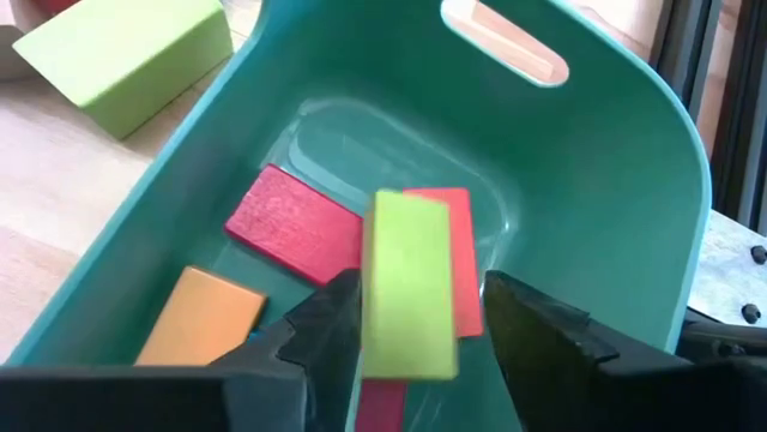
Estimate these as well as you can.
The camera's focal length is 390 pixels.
Q: Splitting the image down the middle, would the right piece hold less or more of the orange block @ (201,315) than the left piece?
A: less
Q: If you stood where the camera is, facing the same way, which way, right or left, would you turn your head to look straight at the teal plastic tray @ (623,156)?
A: right
Q: In a pixel editor, which arrow, left or right, would you hold to drag a marker placed on the long lime-green wooden block @ (408,282) over to the orange block @ (201,315)?
A: left
